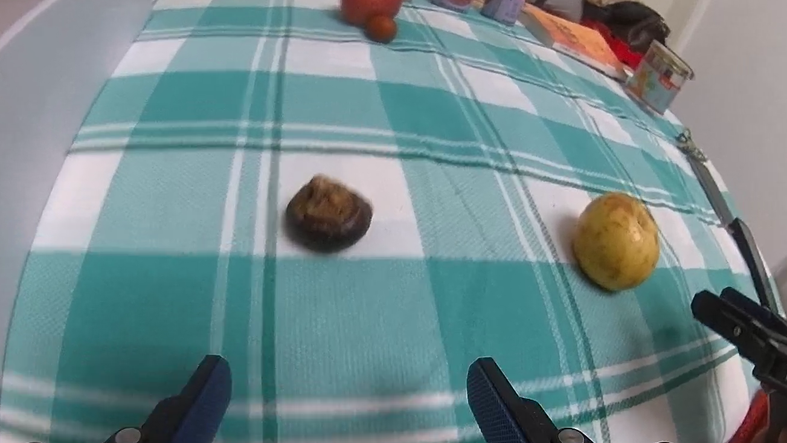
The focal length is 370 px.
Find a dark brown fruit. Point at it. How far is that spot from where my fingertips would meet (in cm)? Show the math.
Where the fingertips would meet: pixel (346, 359), depth ≈ 13.1 cm
Dark brown fruit: pixel (326, 215), depth ≈ 17.0 cm
Forward = object depth − fingertip depth = 17.0 − 13.1 = 3.9 cm
Right of the fingertips ≈ -0.9 cm
Down from the fingertips ≈ -5.6 cm
Total distance = √(forward² + right² + down²) = √(3.9² + (-0.9)² + (-5.6)²) = 6.9 cm
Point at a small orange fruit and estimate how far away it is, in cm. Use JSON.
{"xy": [380, 27], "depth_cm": 32.3}
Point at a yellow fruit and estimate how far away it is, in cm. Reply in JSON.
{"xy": [615, 240], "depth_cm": 17.8}
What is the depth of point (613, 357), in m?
0.178
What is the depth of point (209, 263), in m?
0.169
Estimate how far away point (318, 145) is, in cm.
22.8
